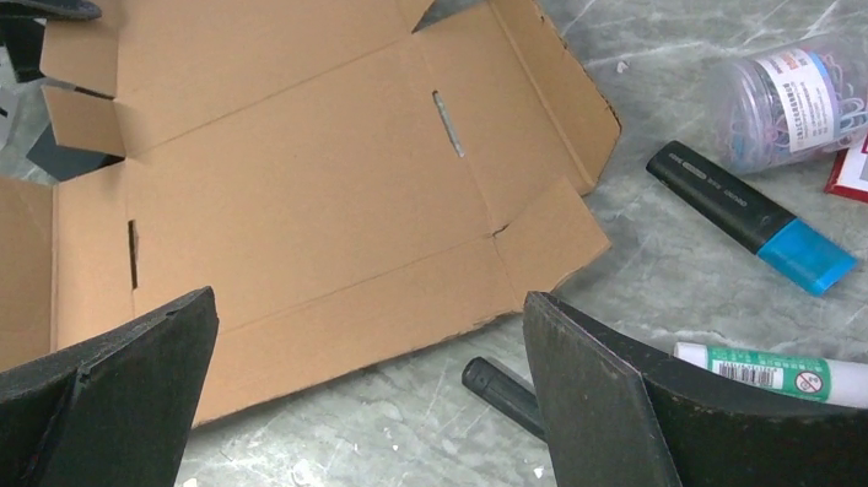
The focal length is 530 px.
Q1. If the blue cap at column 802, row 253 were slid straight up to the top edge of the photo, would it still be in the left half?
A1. no

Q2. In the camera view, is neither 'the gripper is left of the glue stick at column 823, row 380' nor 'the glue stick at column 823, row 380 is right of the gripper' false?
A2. yes

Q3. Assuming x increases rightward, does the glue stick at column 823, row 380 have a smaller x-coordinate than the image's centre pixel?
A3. no

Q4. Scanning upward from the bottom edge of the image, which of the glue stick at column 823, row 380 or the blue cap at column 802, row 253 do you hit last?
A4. the blue cap

